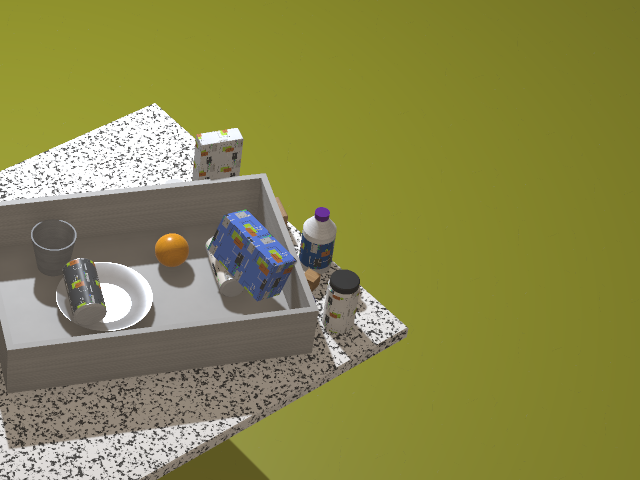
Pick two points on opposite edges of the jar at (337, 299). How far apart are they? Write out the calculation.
Physical size ≈ 6.3 cm
Edge pixels: (325, 298), (357, 303)
Size in pixels = sqrt((357 - 325)^2 + (303 - 298)^2) = 32 px
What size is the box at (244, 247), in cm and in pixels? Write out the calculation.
Physical size ≈ 17.9 cm
Edge pixels: (220, 222), (282, 287)
Size in pixels = sqrt((282 - 220)^2 + (287 - 222)^2) = 90 px
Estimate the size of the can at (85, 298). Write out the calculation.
Physical size ≈ 13.1 cm
Edge pixels: (76, 259), (92, 323)
Size in pixels = sqrt((92 - 76)^2 + (323 - 259)^2) = 66 px
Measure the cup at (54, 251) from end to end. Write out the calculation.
Physical size ≈ 11.2 cm
Edge pixels: (54, 219), (54, 275)
Size in pixels = 275 - 219 = 56 px
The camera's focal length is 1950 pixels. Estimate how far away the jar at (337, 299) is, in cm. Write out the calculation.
Depth = focal length * physical size / size in pixels = 1950 * 6.3 / 32 = 383.9 cm
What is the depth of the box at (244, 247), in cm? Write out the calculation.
Depth = focal length * physical size / size in pixels = 1950 * 17.9 / 90 = 387.8 cm
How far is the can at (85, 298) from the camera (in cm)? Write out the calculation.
Depth = focal length * physical size / size in pixels = 1950 * 13.1 / 66 = 387.0 cm
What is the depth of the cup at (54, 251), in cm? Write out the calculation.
Depth = focal length * physical size / size in pixels = 1950 * 11.2 / 56 = 390.0 cm
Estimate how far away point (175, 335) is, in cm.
369.7
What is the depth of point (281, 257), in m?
3.838
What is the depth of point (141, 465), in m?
3.591
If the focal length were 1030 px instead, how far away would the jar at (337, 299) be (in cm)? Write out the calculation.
Depth = focal length * physical size / size in pixels = 1030 * 6.3 / 32 = 202.8 cm
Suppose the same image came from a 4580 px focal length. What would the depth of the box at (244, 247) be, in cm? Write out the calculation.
Depth = focal length * physical size / size in pixels = 4580 * 17.9 / 90 = 910.9 cm
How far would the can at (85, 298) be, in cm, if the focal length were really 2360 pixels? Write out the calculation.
Depth = focal length * physical size / size in pixels = 2360 * 13.1 / 66 = 468.4 cm
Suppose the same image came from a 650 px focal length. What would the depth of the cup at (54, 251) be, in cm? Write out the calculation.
Depth = focal length * physical size / size in pixels = 650 * 11.2 / 56 = 130.0 cm
